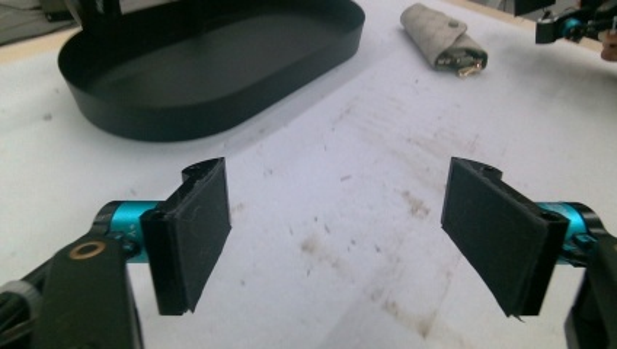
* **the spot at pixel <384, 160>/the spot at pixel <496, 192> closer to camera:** The spot at pixel <496, 192>
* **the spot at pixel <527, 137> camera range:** 26.6 cm
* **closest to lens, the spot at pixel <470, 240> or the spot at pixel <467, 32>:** The spot at pixel <470, 240>
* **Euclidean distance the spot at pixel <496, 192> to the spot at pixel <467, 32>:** 41.5 cm
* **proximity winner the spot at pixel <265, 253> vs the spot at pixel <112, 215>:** The spot at pixel <112, 215>
